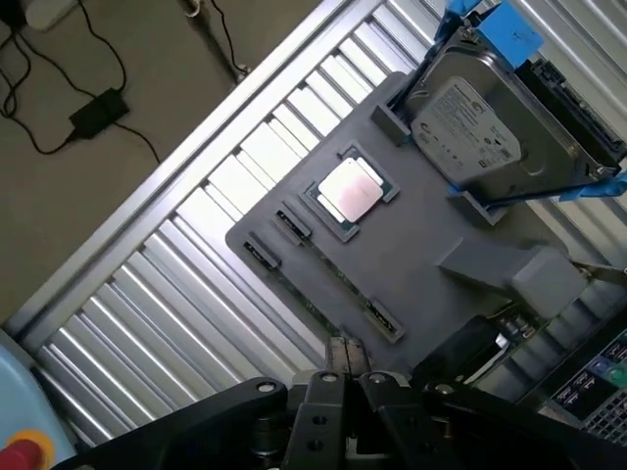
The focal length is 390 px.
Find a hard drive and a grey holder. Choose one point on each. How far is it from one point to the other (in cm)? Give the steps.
Hard drive: pixel (470, 137), depth: about 23.8 cm
Grey holder: pixel (411, 255), depth: about 32.6 cm
Offset in the image plane: about 7.8 cm
Depth offset = 32.6 - 23.8 = 8.8 cm
Total distance = sqrt(offset in the image plane^2 + depth offset^2) = sqrt(7.8^2 + 8.8^2) = 11.8 cm
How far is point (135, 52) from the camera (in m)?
1.160
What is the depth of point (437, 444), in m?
0.075
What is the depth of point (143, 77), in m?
1.161
